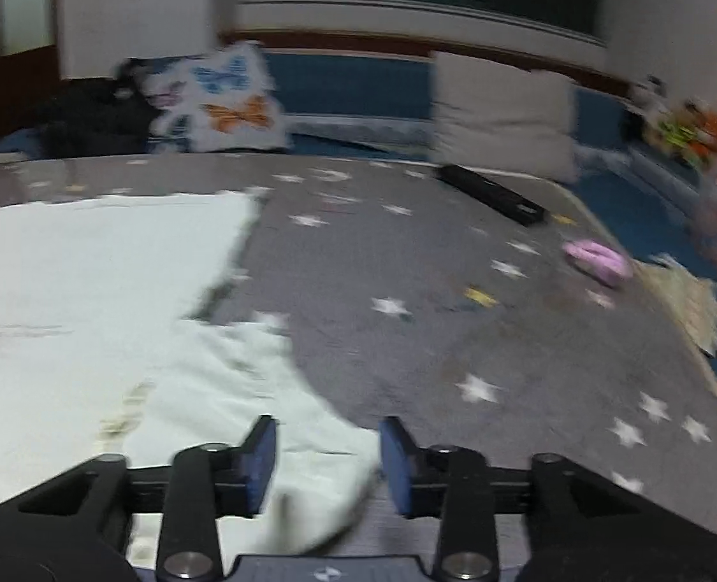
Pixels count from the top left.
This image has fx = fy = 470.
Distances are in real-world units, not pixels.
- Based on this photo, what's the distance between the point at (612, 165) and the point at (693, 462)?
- My estimate is 1.95 m.
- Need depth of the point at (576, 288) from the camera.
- Close to 0.39 m.
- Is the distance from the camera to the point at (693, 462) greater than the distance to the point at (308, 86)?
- Nope
